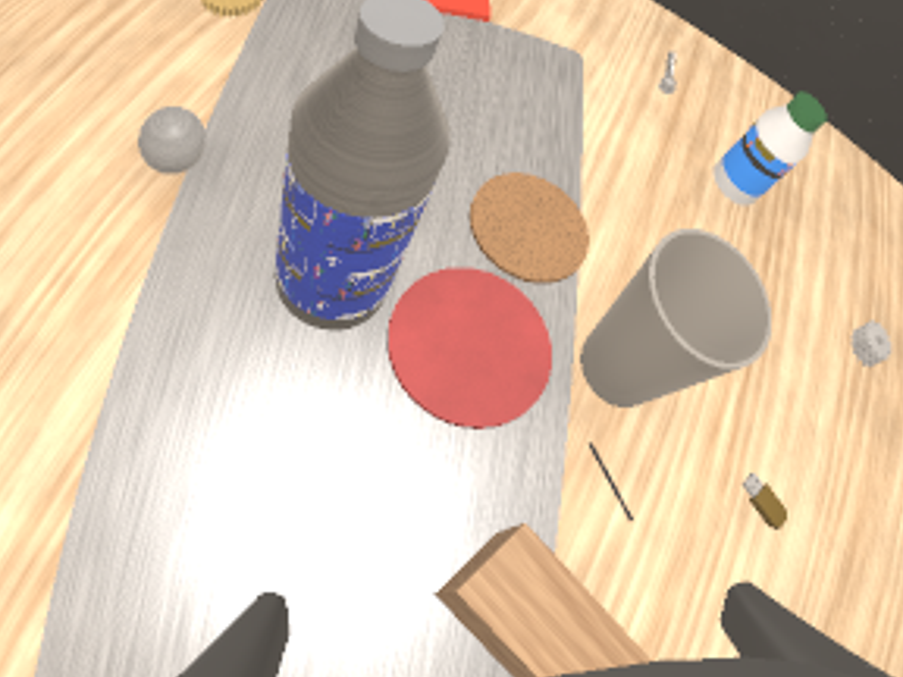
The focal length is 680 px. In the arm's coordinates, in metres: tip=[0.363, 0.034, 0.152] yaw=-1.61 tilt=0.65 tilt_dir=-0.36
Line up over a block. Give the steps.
Block: at (534, 612)
Going straight down, the gripper lands at: (344, 612)
Error right in the picture: about 0.088 m
Error up in the picture: about 0.000 m
Picture right, in the arm's axes = (cos(yaw), sin(yaw)) = (cos(-1.61), sin(-1.61)) = (-0.039, -0.999)
Picture up, in the arm's axes = (-sin(yaw), cos(yaw)) = (0.999, -0.039)
Move = error right * picture right + error up * picture up = 0.088 * (-0.039, -0.999) + 0.000 * (0.999, -0.039) = (-0.003, -0.088) m
New position = tip + move = (0.363, 0.034) + (-0.003, -0.088) = (0.360, -0.054) m
Length of the move = sqrt((-0.003)^2 + (-0.088)^2) = 0.088 m
Already lined up (within 0.02 m)? 0.088 >= 0.02, so no
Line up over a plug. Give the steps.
Plug: at (766, 503)
Going straight down, the gripper lands at: (344, 612)
Error right in the picture: about 0.278 m
Error up in the picture: about 0.061 m
Picture right, in the arm's axes = (cos(yaw), sin(yaw)) = (cos(-1.61), sin(-1.61)) = (-0.039, -0.999)
Picture up, in the arm's axes = (-sin(yaw), cos(yaw)) = (0.999, -0.039)
Move = error right * picture right + error up * picture up = 0.278 * (-0.039, -0.999) + 0.061 * (0.999, -0.039) = (0.050, -0.280) m
New position = tip + move = (0.363, 0.034) + (0.050, -0.280) = (0.413, -0.246) m
Length of the move = sqrt(0.050^2 + (-0.280)^2) = 0.284 m
Already lined up (within 0.02 m)? 0.284 >= 0.02, so no
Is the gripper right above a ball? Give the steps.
Ball: at (170, 139)
Going straight down, the gripper lands at: (344, 612)
Error right in the picture: about -0.119 m
Error up in the picture: about 0.255 m
Picture right, in the arm's axes = (cos(yaw), sin(yaw)) = (cos(-1.61), sin(-1.61)) = (-0.039, -0.999)
Picture up, in the arm's axes = (-sin(yaw), cos(yaw)) = (0.999, -0.039)
Move = error right * picture right + error up * picture up = -0.119 * (-0.039, -0.999) + 0.255 * (0.999, -0.039) = (0.259, 0.109) m
New position = tip + move = (0.363, 0.034) + (0.259, 0.109) = (0.622, 0.143) m
Length of the move = sqrt(0.259^2 + 0.109^2) = 0.281 m
Lined up (within 0.02 m)? 0.281 >= 0.02, so no
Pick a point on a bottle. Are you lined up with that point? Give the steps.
Bottle: at (362, 164)
Going straight down, the gripper lands at: (344, 612)
Error right in the picture: about -0.018 m (measured parallel to the ground, though from here the point appears right of the landing spot)
Error up in the picture: about 0.163 m
Picture right, in the arm's axes = (cos(yaw), sin(yaw)) = (cos(-1.61), sin(-1.61)) = (-0.039, -0.999)
Picture up, in the arm's axes = (-sin(yaw), cos(yaw)) = (0.999, -0.039)
Move = error right * picture right + error up * picture up = -0.018 * (-0.039, -0.999) + 0.163 * (0.999, -0.039) = (0.164, 0.012) m
New position = tip + move = (0.363, 0.034) + (0.164, 0.012) = (0.527, 0.046) m
Length of the move = sqrt(0.164^2 + 0.012^2) = 0.164 m
Lined up (within 0.02 m)? 0.164 >= 0.02, so no
